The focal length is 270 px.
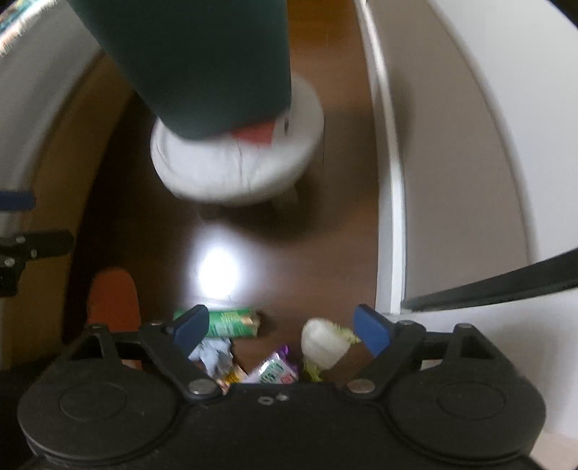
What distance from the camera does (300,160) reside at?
0.33 meters

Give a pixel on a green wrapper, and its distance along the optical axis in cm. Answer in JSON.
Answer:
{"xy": [231, 322], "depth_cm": 41.8}

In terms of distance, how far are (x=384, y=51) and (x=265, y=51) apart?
398 millimetres

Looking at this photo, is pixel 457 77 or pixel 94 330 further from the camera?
pixel 457 77

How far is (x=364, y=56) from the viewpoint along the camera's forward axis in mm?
593

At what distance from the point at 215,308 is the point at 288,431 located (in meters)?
0.46

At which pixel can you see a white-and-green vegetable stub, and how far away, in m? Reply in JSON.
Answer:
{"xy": [325, 344], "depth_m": 0.408}

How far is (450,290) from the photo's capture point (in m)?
0.21

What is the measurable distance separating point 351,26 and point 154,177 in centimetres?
77.1

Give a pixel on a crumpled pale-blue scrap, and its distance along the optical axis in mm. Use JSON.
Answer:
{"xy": [215, 356], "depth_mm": 428}

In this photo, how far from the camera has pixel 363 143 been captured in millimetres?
521

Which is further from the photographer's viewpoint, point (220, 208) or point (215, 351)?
point (220, 208)

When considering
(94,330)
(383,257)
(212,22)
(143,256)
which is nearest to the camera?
(94,330)

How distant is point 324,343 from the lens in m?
0.41

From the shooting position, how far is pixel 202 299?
0.48 m

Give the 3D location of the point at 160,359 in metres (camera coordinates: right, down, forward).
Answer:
(-0.036, 0.032, 0.066)

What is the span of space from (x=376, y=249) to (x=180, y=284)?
37.7 cm

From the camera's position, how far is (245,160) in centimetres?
33.3

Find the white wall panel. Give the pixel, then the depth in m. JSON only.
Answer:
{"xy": [452, 145], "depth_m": 0.216}

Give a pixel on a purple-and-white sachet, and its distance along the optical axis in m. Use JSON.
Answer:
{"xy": [273, 371], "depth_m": 0.366}

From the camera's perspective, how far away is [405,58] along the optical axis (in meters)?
0.32

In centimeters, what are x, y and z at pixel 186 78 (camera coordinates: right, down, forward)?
(-10.6, -17.9, 23.2)
